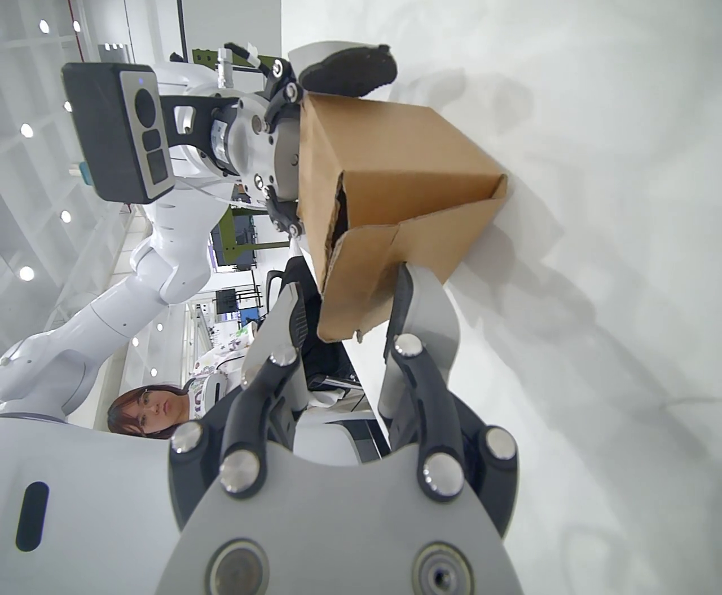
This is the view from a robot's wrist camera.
* **the spot at pixel x=548, y=285 depth from viewpoint (meters):** 0.12
* **larger camera distance the spot at pixel x=405, y=250 or the spot at pixel x=254, y=111:** spot at pixel x=254, y=111
* **the spot at pixel x=66, y=341 depth (from camera) (meters):** 0.41
* **the spot at pixel x=577, y=487 vs the spot at pixel x=62, y=218 nearer camera:** spot at pixel x=577, y=487
* **the spot at pixel x=254, y=111 / the spot at pixel x=66, y=341 distance (meters):** 0.52
